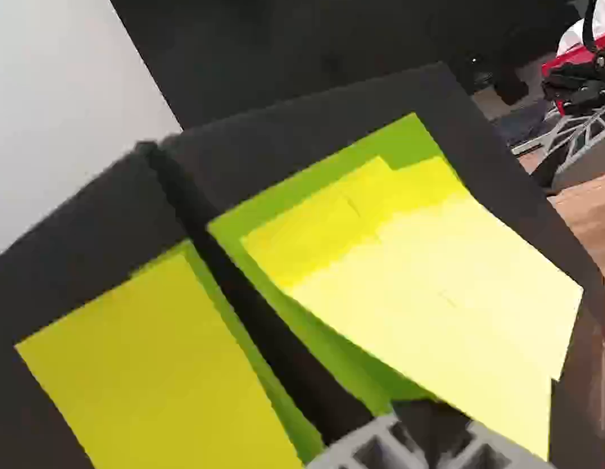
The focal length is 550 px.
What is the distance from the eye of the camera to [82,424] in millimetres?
163

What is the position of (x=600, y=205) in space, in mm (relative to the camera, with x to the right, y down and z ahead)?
(245, -28, 423)

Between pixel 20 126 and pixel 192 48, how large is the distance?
0.974m

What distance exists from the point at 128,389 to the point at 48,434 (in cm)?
4.8

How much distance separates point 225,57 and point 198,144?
4.555 feet

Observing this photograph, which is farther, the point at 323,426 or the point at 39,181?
the point at 39,181

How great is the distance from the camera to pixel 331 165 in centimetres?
15.5

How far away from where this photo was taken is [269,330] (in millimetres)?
122

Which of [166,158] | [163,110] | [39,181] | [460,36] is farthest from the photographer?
[39,181]

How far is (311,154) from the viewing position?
0.501ft

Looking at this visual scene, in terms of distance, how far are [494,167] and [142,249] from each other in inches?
6.97

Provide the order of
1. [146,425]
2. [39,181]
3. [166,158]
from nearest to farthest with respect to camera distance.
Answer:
[166,158], [146,425], [39,181]

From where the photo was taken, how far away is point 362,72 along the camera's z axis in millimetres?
1275

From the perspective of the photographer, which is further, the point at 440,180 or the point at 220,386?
the point at 440,180

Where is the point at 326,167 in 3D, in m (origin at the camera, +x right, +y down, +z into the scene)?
(0.006, -0.019, 0.153)

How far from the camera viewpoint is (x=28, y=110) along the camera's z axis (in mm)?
2048

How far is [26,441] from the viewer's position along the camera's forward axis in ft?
0.595

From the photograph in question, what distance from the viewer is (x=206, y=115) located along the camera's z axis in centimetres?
152.7

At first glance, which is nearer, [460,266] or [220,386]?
[220,386]

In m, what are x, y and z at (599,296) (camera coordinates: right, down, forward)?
(0.148, 0.030, 0.253)

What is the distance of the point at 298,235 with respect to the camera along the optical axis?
0.131 meters

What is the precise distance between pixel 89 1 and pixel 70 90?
0.307 meters

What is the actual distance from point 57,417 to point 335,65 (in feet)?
4.029
